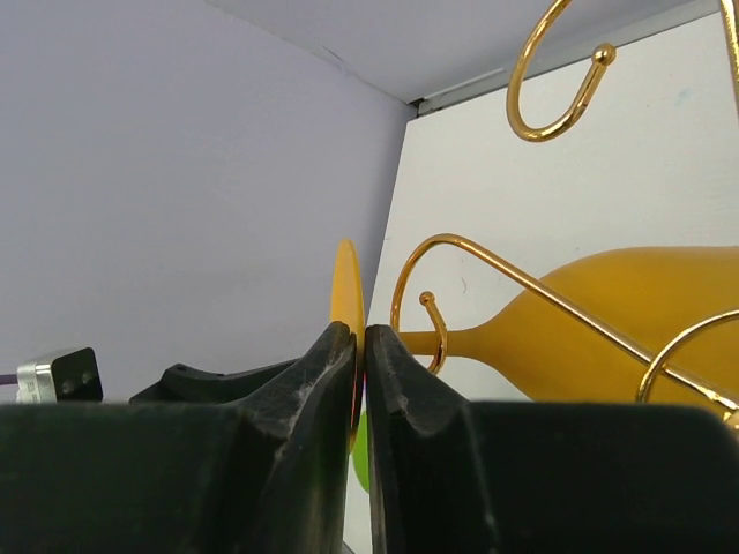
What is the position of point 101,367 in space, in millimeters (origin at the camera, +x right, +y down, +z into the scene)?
(-342, 121, 578)

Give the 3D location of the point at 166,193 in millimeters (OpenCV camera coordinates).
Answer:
(-269, -108, 607)

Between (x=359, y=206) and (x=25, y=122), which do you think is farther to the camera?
(x=359, y=206)

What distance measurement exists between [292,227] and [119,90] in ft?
0.963

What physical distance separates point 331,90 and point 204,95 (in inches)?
8.17

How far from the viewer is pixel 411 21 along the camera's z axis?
1.902 feet

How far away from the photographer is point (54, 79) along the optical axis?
527 mm

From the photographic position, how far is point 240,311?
0.680 m

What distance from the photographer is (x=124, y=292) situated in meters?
0.587

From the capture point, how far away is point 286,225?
71.1cm

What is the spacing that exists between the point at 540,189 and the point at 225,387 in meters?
0.413

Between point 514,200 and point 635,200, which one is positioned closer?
point 635,200

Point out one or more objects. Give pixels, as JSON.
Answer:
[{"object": "yellow spatula", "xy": [647, 312]}, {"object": "stem", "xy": [462, 343]}]

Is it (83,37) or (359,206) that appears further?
(359,206)

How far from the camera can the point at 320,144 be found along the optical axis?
732mm

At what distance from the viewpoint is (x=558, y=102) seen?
1.773 ft

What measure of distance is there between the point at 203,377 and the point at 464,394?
1.121 feet

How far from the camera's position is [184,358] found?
0.638 metres
